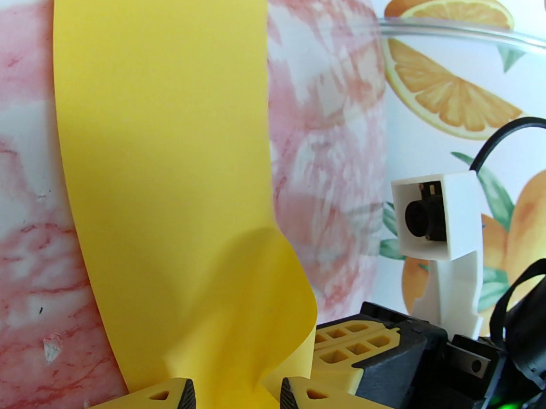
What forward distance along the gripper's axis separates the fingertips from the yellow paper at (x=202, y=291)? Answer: Roughly 2.3cm
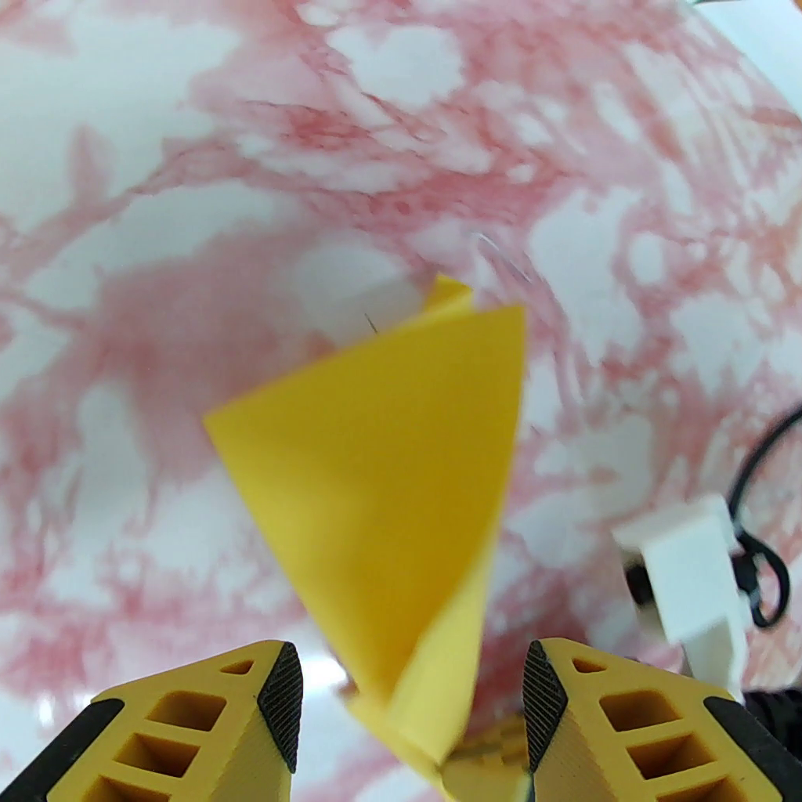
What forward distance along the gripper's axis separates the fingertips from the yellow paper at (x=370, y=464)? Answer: Roughly 5.7cm
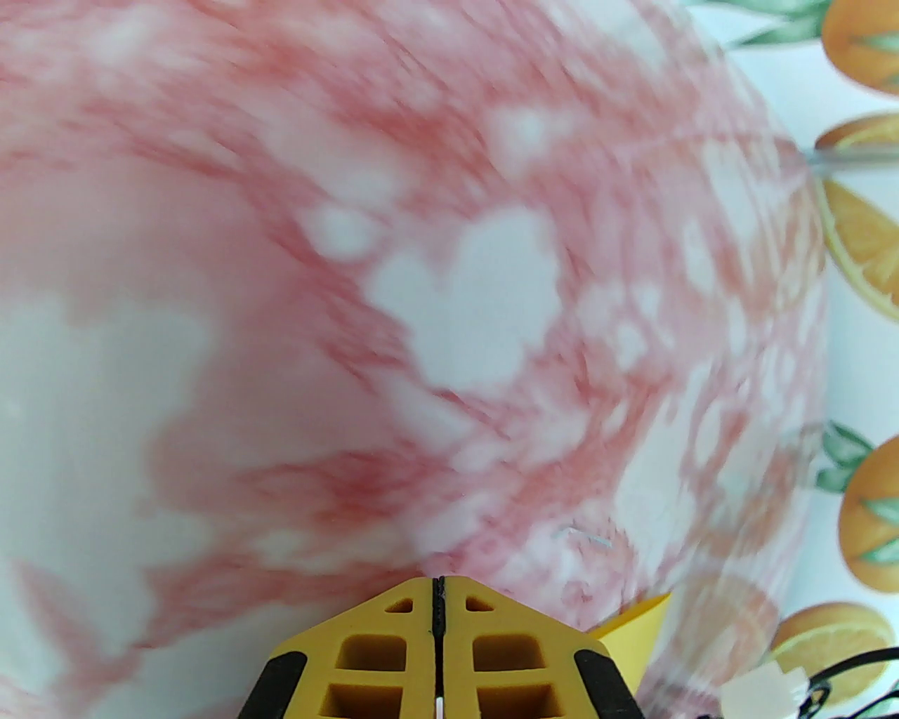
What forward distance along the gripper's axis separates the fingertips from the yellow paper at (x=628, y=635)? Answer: Roughly 1.7cm
